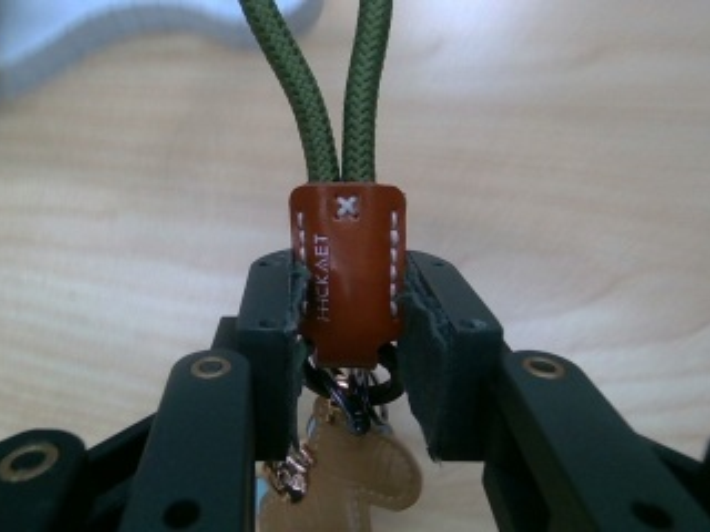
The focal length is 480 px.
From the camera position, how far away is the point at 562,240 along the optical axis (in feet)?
0.584

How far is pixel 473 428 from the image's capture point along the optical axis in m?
0.080

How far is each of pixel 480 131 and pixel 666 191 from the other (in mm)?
70

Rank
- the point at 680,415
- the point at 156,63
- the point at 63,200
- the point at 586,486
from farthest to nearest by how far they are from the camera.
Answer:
the point at 156,63, the point at 63,200, the point at 680,415, the point at 586,486

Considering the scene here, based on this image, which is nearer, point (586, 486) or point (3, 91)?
point (586, 486)

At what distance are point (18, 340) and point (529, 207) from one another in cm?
19.0

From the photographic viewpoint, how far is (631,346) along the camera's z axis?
0.165 metres

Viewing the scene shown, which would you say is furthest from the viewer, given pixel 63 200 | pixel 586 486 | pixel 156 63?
pixel 156 63

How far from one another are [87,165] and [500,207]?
0.162m

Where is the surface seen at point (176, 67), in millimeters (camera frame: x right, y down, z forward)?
(-78, -87, 204)

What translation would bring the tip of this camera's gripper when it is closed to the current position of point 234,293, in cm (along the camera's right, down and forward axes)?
(-4.1, 0.3, 5.6)

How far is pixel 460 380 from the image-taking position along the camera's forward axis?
77mm

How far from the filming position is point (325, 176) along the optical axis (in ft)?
0.296

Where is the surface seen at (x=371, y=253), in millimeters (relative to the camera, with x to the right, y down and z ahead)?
(3, -2, 90)

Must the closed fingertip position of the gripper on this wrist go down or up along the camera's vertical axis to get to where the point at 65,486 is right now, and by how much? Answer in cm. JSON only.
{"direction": "down", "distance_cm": 1.8}

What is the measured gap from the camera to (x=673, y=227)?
18.1 centimetres

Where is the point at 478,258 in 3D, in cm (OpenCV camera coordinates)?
(4.3, -0.3, 17.5)

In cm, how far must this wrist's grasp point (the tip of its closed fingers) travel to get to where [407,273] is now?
2.0

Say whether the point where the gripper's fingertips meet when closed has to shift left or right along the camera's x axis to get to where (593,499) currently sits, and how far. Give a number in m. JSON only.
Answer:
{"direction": "right", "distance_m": 0.026}

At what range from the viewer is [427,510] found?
0.146m

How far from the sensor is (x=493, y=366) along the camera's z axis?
0.078 meters

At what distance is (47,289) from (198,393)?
0.139 metres

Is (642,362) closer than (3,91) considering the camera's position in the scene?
Yes

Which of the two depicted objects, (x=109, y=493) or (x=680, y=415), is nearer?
(x=109, y=493)

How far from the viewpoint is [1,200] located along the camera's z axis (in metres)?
0.180

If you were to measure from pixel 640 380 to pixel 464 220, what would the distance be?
7.5 cm

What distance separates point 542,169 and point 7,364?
207mm
